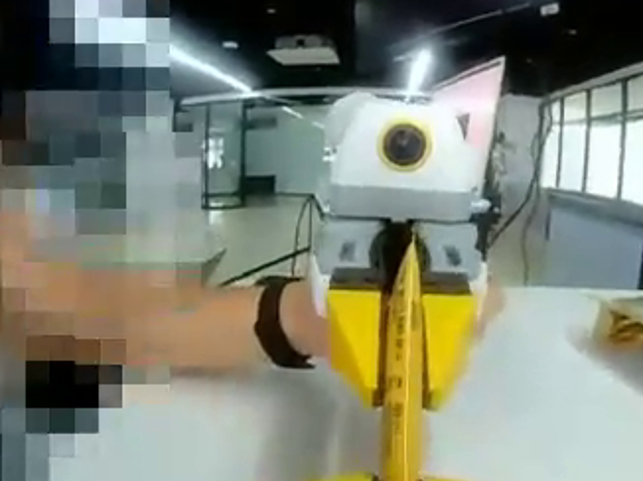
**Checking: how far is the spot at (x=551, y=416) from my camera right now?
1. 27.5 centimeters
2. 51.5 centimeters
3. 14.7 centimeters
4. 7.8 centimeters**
1.

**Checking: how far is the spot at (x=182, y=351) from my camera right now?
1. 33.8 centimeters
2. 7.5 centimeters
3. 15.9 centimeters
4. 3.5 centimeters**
1.

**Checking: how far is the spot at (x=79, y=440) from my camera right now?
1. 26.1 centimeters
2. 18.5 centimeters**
1.

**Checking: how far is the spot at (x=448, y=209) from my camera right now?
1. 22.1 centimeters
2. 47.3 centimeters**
1.

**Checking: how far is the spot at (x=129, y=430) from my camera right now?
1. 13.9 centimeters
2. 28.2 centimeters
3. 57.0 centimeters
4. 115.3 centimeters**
2.

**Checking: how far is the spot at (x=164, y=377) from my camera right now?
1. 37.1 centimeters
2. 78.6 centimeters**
1.

